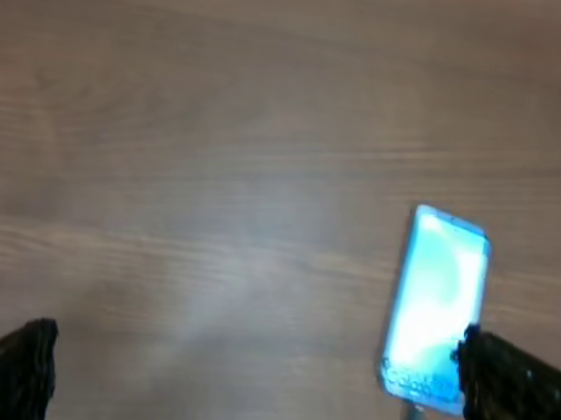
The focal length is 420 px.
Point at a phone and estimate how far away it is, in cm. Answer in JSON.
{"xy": [438, 299], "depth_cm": 35.8}
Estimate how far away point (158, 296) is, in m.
0.32
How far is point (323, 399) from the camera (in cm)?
32.6
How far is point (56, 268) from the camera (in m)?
0.31
